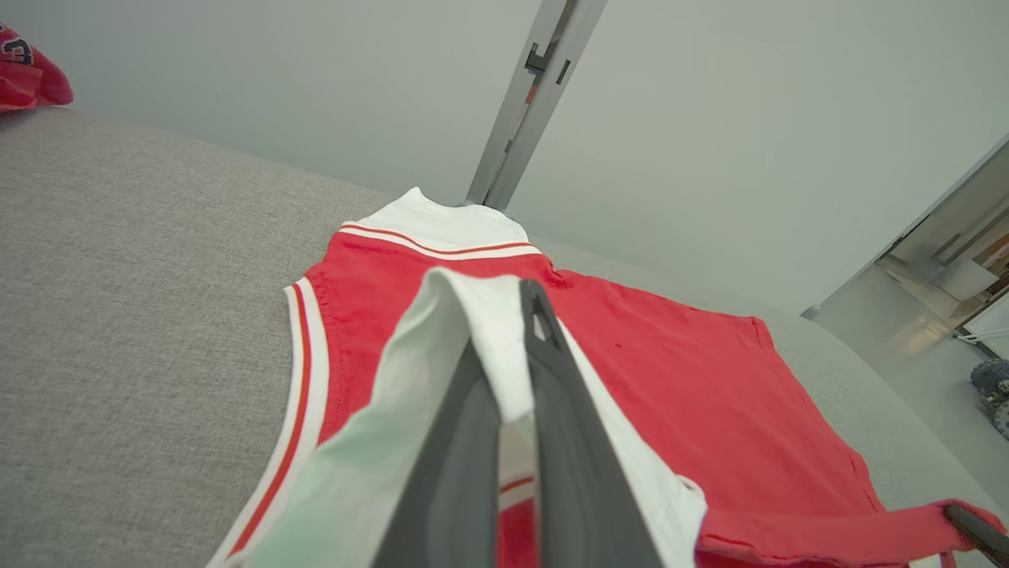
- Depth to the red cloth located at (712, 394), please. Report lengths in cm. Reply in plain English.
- The red cloth located at (712, 394) has a depth from the camera of 29.0 cm.
